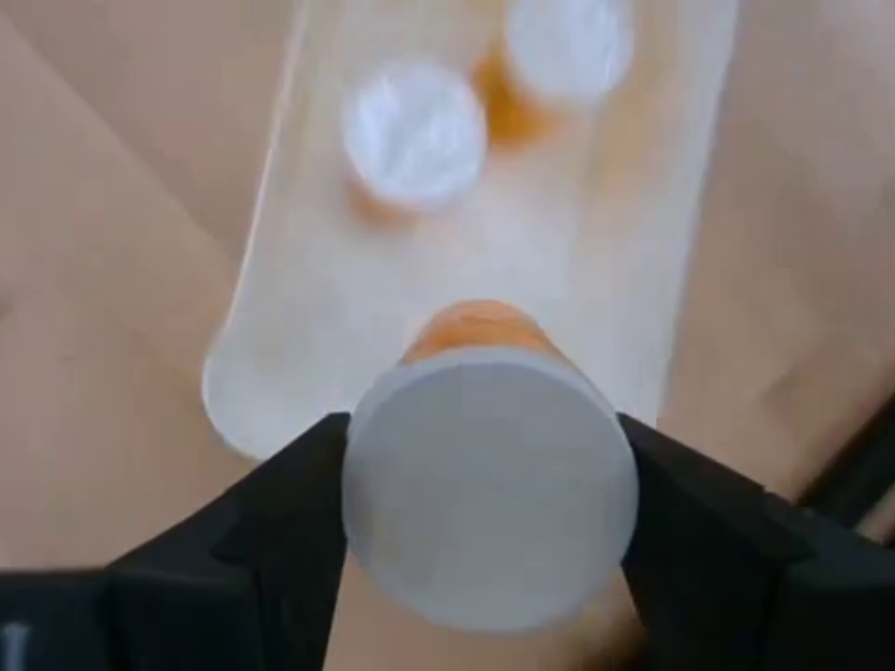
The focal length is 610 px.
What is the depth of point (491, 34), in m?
0.259
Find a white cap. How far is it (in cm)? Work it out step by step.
Position in the image: (493, 483)
Edges: (490, 347), (490, 629)
Size in pixels = 629 - 347 = 282 px
True size: about 4.3 cm
Depth = focal length * true size / size in pixels = 610 * 4.3 / 282 = 9.3 cm
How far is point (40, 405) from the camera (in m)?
0.232
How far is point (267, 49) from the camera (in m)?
0.243
